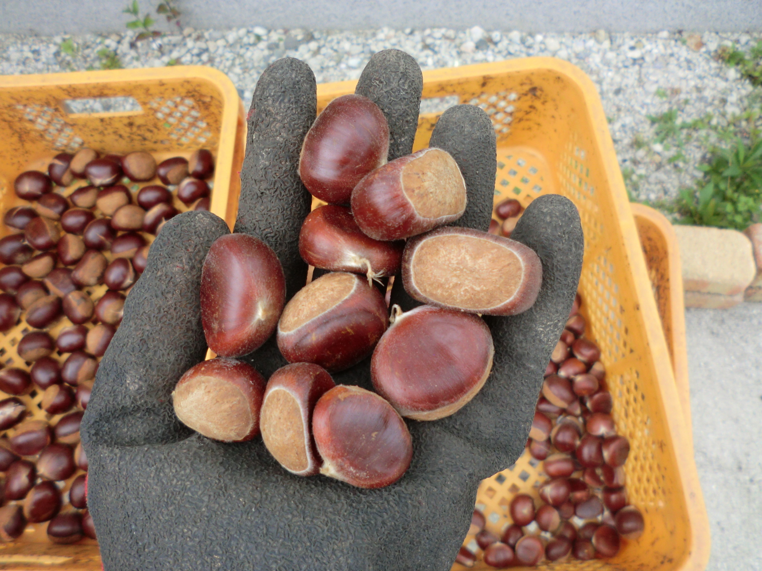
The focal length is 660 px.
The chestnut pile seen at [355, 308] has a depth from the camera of 23.8 cm.
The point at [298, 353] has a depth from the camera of 23.8 cm.
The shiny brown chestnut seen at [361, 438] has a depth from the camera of 21.3 cm.
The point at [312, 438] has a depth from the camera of 22.1 cm.
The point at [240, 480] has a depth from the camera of 22.6 cm.
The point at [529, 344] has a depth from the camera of 25.1 cm.
